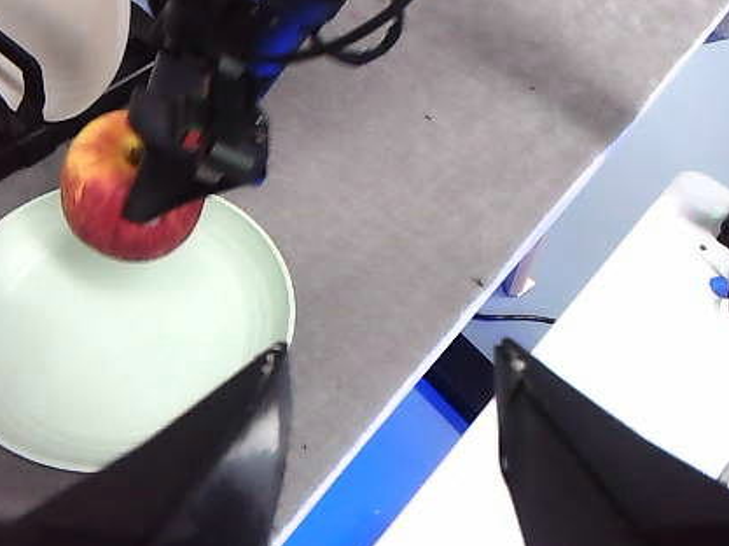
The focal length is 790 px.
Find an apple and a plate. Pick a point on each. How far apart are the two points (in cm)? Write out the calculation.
Apple: pixel (104, 200), depth ≈ 40.0 cm
Plate: pixel (111, 349), depth ≈ 48.6 cm
Offset across the image ≈ 9.4 cm
Depth offset = 48.6 - 40.0 = 8.6 cm
Total distance = √(offset across the image² + depth offset²) = √(9.4² + 8.6²) = 12.7 cm
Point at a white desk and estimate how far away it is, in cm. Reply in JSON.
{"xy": [698, 366], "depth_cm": 56.6}
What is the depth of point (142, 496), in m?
0.083
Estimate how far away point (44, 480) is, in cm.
43.8
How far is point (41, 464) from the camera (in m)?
0.430
